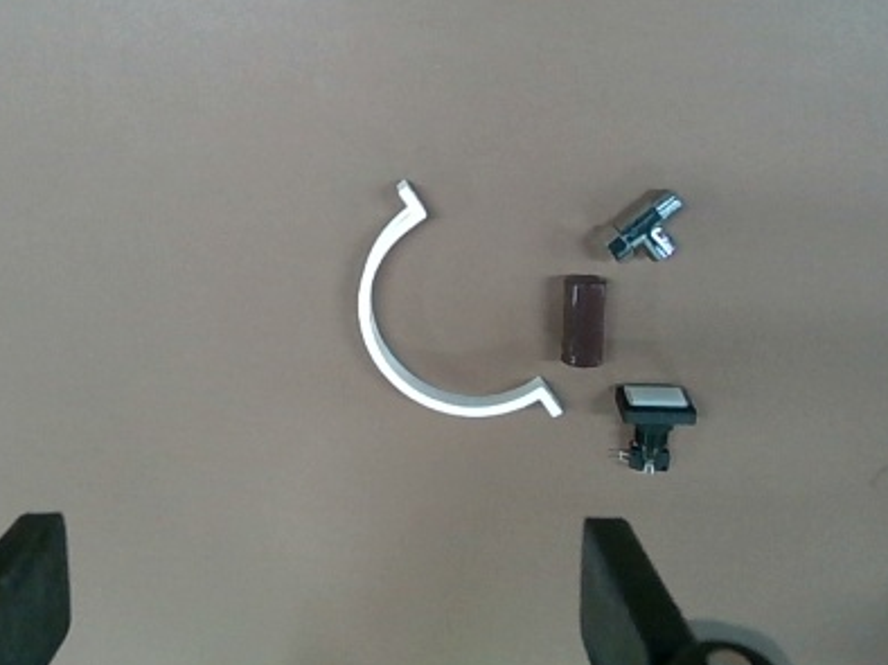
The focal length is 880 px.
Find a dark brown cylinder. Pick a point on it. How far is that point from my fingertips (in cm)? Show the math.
Where the fingertips would meet: at (324, 567), depth: about 16.4 cm
Dark brown cylinder: at (584, 294), depth: about 60.0 cm
Ahead = object depth - fingertip depth = 60.0 - 16.4 = 43.6 cm
Right of the fingertips: about 15.2 cm
Down from the fingertips: about -2.3 cm
Distance = sqrt(ahead^2 + right^2 + down^2) = sqrt(43.6^2 + 15.2^2 + (-2.3)^2) = 46.2 cm
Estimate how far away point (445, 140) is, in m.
0.61
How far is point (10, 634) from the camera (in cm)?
13.1
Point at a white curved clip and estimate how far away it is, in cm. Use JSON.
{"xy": [535, 391], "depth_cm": 62.1}
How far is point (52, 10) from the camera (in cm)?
61.3
